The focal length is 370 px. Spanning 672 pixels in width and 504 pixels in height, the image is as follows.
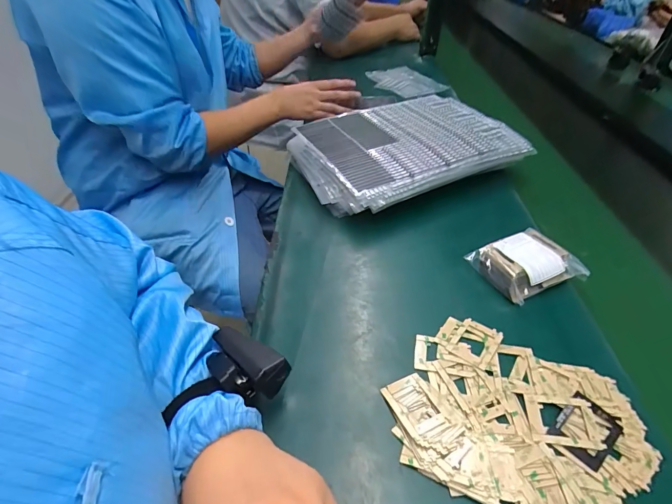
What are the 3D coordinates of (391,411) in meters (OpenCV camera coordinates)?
(0.048, 0.136, 0.318)

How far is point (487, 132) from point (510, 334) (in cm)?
33.3

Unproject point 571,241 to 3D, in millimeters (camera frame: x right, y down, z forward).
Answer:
(888, -40, 1399)

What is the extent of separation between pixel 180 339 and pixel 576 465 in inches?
12.64

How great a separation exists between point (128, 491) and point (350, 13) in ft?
2.627

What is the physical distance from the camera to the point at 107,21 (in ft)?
1.735

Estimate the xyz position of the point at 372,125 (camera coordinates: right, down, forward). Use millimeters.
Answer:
(60, -210, 616)

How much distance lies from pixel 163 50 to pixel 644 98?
3.743 ft

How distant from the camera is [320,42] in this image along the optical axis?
841 mm

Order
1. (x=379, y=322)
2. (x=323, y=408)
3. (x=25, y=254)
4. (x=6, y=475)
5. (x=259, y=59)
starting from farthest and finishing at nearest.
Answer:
(x=259, y=59) → (x=379, y=322) → (x=323, y=408) → (x=25, y=254) → (x=6, y=475)

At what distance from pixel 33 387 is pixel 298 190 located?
0.455 m

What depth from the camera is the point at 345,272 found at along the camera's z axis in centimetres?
44.2

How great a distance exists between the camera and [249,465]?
0.241 m

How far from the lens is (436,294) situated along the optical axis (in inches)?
16.32

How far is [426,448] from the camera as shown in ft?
0.953

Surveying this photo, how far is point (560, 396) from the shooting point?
32.1 cm

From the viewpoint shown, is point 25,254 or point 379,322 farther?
point 379,322

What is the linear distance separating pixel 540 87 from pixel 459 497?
169.4 cm

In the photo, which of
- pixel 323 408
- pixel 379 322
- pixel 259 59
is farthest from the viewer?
pixel 259 59

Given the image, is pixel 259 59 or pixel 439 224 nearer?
pixel 439 224

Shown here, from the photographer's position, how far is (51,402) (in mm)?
170

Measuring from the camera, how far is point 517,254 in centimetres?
41.9

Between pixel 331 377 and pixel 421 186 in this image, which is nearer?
pixel 331 377
